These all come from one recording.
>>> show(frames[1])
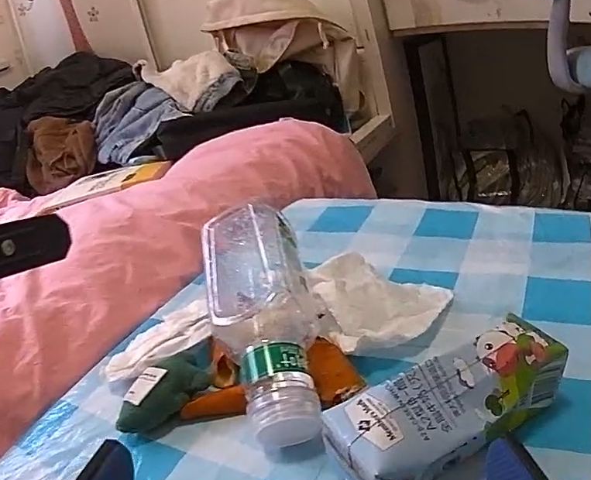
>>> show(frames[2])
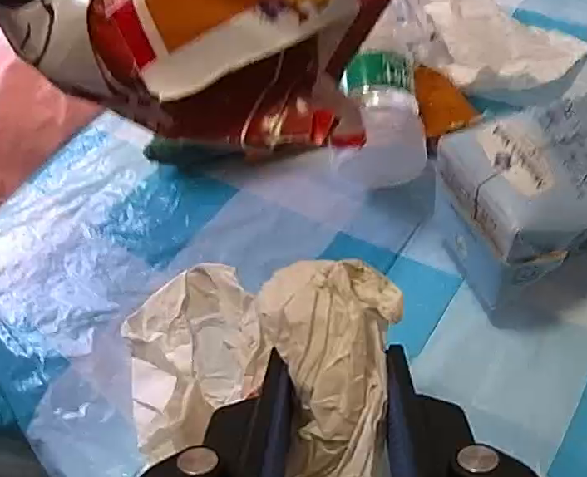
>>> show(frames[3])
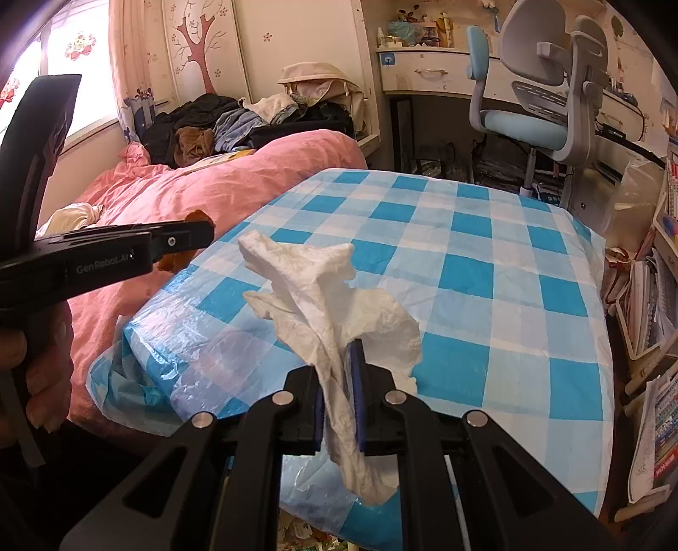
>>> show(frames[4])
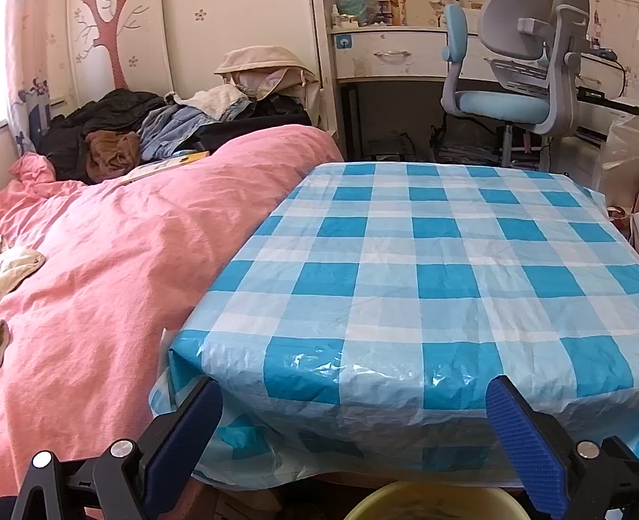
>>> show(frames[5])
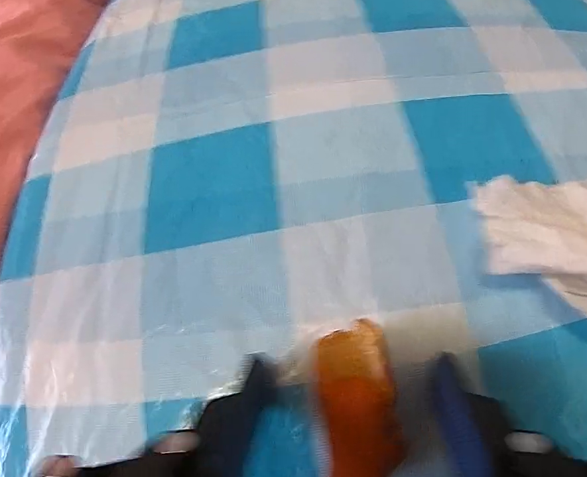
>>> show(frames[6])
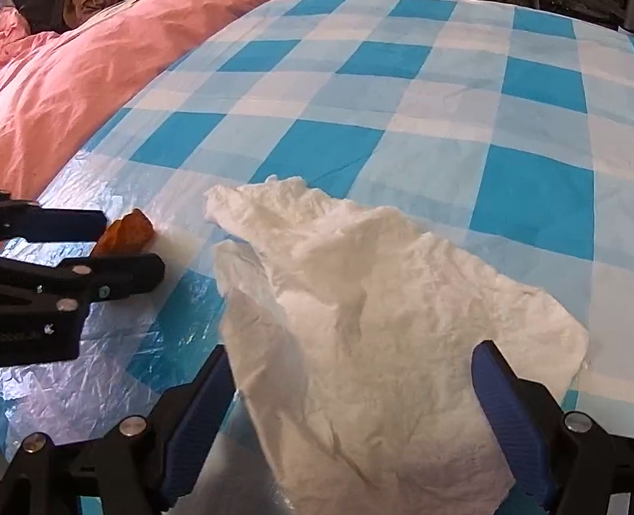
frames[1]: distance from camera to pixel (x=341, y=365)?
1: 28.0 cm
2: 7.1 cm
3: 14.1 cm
1

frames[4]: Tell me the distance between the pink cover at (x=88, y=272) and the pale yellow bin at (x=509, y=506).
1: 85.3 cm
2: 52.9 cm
2

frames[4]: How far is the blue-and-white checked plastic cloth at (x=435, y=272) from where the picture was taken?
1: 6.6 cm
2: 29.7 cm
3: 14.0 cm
2

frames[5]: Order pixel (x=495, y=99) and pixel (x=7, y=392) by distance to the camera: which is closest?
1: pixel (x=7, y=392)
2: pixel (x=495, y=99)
1

